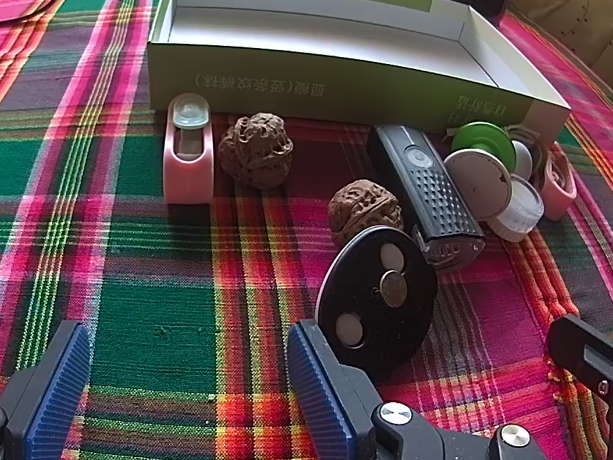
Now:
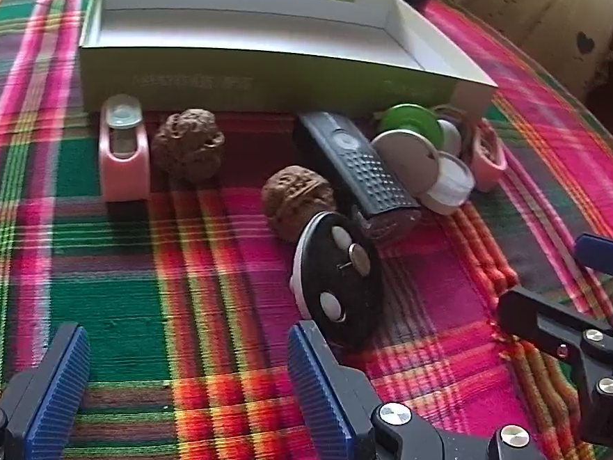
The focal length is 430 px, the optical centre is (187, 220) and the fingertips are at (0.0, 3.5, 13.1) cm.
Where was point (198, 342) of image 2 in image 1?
[249, 357]
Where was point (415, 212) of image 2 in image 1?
[477, 241]
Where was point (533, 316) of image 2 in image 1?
[580, 347]
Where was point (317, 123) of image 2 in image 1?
[392, 136]
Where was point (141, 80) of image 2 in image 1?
[210, 80]
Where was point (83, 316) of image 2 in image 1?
[133, 320]
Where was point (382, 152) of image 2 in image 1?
[454, 172]
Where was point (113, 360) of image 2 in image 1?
[158, 368]
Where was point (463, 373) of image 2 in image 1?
[514, 412]
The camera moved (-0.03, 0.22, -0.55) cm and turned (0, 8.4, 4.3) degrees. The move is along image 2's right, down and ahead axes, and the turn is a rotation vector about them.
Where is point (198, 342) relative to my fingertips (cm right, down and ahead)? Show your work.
In image 1: (249, 357)
Lens distortion: too large to triangulate
Depth ≈ 12.9 cm
Right of the camera ≈ 0.4 cm
Down from the camera ≈ 3.8 cm
From the fingertips = (right, down, depth) - fingertips = (0.4, 3.8, 12.9) - (0.0, 3.5, 13.1) = (0.4, 0.3, -0.2) cm
Between the fingers? yes
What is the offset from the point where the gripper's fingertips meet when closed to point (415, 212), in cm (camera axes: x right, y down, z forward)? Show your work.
In image 1: (477, 241)
Lens distortion: too large to triangulate
Depth ≈ 14.6 cm
Right of the camera ≈ 8.6 cm
Down from the camera ≈ -0.3 cm
From the fingertips = (right, down, depth) - fingertips = (8.6, -0.3, 14.6) - (0.0, 3.5, 13.1) = (8.6, -3.8, 1.5) cm
Between the fingers? no
